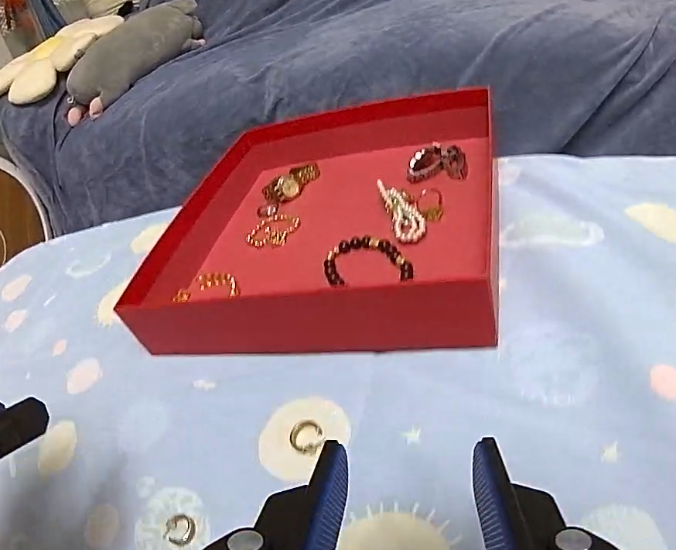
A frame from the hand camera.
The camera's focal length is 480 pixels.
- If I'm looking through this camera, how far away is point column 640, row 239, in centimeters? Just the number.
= 25.7
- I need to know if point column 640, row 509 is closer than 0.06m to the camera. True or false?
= false
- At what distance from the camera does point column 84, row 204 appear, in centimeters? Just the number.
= 114.7
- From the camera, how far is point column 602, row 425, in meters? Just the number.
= 0.184
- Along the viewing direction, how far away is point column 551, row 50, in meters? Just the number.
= 0.662
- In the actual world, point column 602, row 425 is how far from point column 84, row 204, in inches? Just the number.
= 50.5
